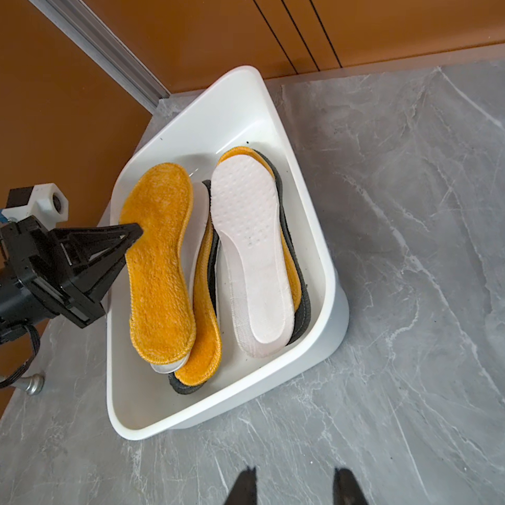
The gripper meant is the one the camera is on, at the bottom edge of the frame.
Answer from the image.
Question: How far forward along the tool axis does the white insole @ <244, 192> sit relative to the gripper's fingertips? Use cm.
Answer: 33.0 cm

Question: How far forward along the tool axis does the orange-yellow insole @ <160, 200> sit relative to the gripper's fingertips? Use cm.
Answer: 32.7 cm

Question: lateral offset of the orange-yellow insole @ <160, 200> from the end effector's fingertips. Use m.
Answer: 0.152 m to the left

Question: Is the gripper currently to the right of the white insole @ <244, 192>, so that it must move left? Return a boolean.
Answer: true

